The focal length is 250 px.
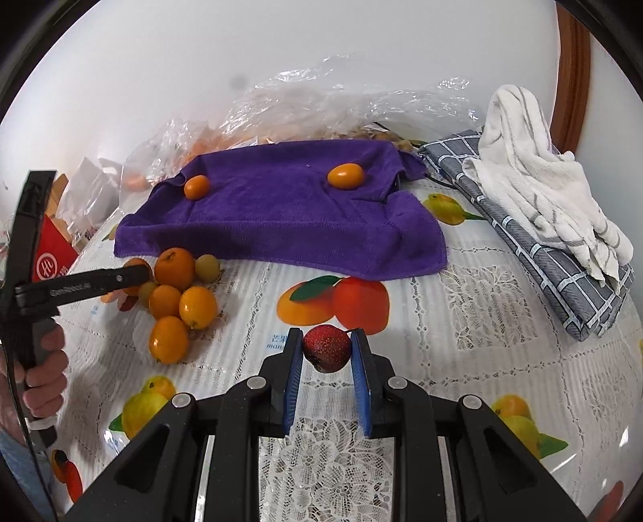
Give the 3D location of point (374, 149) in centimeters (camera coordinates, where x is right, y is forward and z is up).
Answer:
(6.6, 30.3, 16.9)

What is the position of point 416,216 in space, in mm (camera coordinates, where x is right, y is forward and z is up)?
(71, 182, 44)

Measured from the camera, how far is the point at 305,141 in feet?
1.080

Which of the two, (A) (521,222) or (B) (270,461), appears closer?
(B) (270,461)

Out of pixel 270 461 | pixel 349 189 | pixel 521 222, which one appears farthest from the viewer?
pixel 349 189

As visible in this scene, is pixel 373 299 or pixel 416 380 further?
pixel 373 299

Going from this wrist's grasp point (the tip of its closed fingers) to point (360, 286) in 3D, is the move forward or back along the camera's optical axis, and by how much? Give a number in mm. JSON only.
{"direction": "forward", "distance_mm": 62}

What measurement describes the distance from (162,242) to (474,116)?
1.519ft

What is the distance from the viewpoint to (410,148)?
34.6cm

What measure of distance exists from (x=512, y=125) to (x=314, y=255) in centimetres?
27.8

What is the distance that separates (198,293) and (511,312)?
24.6 centimetres

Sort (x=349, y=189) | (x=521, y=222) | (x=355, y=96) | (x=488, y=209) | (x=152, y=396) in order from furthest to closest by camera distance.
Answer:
(x=355, y=96) > (x=349, y=189) > (x=488, y=209) > (x=521, y=222) > (x=152, y=396)

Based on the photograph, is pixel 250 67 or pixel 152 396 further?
pixel 250 67

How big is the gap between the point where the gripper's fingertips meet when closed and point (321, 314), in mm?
49

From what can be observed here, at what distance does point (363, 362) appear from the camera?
0.085 m

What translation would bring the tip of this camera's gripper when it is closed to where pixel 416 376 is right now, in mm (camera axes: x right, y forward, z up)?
(55, 9, -28)

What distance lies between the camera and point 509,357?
13.3cm

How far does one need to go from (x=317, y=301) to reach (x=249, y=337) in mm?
57

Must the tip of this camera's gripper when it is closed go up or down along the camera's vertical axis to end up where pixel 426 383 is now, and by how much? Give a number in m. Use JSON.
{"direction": "down", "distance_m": 0.032}

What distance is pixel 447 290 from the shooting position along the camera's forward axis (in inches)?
7.04

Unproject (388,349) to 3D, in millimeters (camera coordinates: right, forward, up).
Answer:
(41, 154, -50)

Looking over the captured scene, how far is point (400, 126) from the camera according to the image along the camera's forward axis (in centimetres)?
32.8

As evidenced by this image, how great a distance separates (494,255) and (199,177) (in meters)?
0.377

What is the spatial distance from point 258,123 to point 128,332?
377 millimetres

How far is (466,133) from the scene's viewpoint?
291mm

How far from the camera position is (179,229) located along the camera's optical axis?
0.214 m

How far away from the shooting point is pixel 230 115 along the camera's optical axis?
14.72 inches
